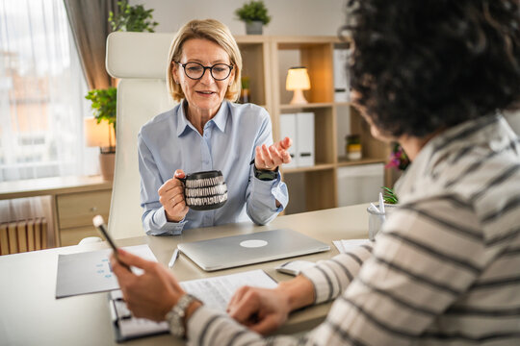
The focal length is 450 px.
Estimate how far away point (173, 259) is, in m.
1.024
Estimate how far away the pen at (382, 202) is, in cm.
108.0
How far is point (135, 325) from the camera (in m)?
0.696
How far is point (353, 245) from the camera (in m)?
1.080
